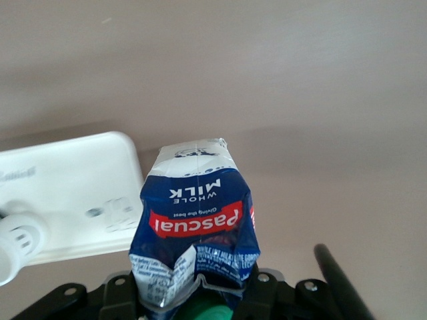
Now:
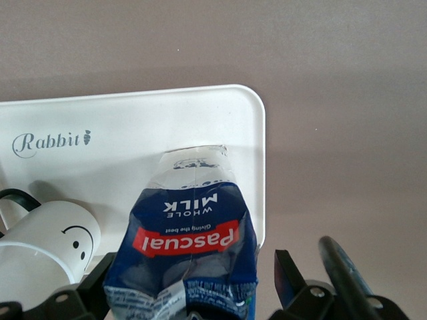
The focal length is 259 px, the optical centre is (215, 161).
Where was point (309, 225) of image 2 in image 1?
hidden
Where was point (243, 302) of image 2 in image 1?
moved
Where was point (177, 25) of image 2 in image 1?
[68, 102]
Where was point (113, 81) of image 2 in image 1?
[37, 138]
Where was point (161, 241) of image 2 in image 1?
moved
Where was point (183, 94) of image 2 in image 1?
[79, 141]
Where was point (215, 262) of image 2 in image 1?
moved
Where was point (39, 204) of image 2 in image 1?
[4, 216]
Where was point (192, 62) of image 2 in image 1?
[81, 122]
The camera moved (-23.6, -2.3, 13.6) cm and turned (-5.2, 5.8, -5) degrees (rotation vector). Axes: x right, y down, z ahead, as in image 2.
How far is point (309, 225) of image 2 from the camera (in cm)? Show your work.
Match in image 1: hidden, so can't triangulate
Estimated depth ≈ 34.1 cm
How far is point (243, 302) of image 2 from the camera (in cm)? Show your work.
Match in image 1: it moved, so can't triangulate
Estimated depth ≈ 10.2 cm
